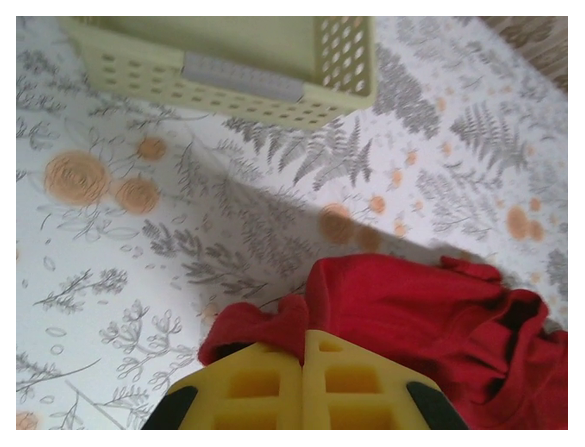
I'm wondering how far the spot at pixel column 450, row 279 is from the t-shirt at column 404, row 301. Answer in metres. 0.057
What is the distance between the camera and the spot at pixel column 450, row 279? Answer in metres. 0.331
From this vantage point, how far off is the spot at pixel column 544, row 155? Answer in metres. 0.505
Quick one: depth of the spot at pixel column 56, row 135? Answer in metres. 0.235
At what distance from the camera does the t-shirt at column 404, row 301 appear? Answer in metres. 0.315
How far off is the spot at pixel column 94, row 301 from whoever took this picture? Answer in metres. 0.232
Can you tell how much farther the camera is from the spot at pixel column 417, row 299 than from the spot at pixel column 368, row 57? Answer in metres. 0.056
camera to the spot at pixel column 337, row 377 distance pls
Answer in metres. 0.072
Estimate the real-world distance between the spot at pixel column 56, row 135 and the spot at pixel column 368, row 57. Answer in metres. 0.239
